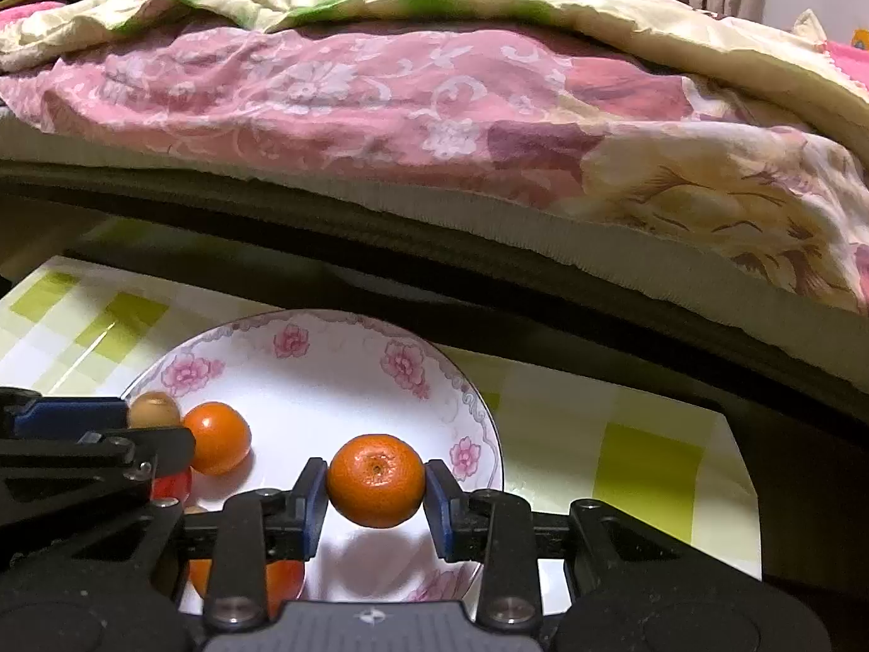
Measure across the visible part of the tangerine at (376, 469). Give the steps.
Actual size ≈ 2.9 cm
Endpoints: (376, 434), (376, 528)
Size in pixels = 528 − 434 = 94 px
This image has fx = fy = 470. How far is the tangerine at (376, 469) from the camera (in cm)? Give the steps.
Distance from the camera = focal length × actual size / size in pixels = 470 × 2.9 / 94 = 14.5 cm
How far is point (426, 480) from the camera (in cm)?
13.3
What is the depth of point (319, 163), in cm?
19.0
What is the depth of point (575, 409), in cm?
22.0
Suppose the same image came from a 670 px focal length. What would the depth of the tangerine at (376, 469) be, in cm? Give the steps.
Distance from the camera = focal length × actual size / size in pixels = 670 × 2.9 / 94 = 20.7 cm
